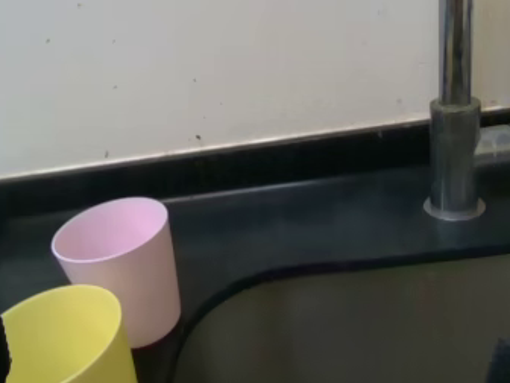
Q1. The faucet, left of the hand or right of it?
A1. right

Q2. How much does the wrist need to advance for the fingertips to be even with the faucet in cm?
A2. about 26.9 cm

